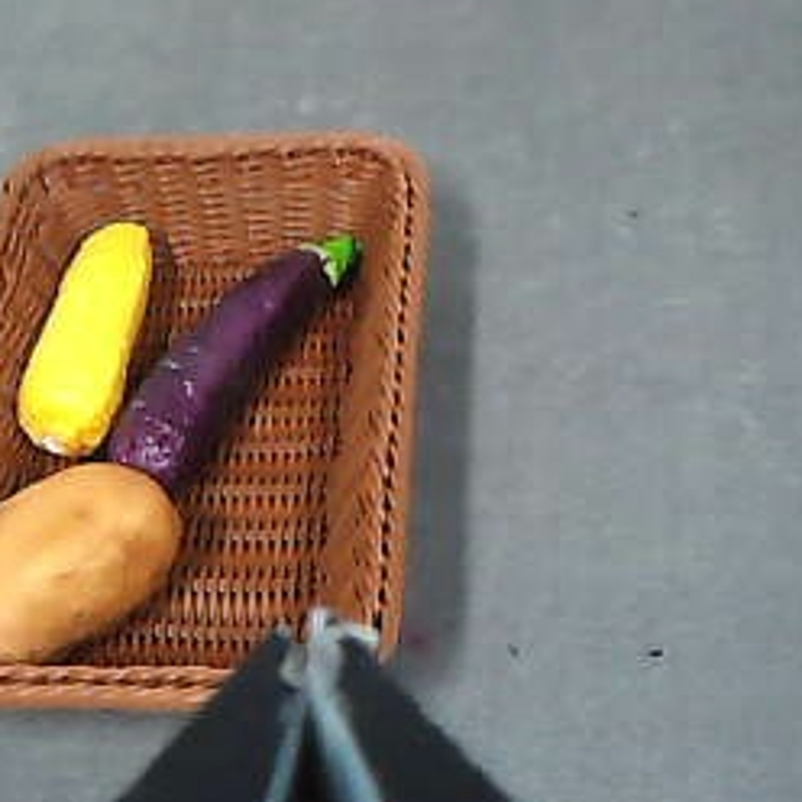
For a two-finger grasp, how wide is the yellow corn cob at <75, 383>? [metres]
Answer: 0.036 m.
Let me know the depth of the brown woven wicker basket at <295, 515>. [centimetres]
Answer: 58.1 cm.
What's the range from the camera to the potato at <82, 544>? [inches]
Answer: 20.1 in.
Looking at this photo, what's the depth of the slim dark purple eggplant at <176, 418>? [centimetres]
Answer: 56.3 cm.
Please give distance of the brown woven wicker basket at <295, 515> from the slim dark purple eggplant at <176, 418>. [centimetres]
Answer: 6.3 cm.
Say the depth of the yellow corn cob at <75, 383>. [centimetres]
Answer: 57.7 cm.
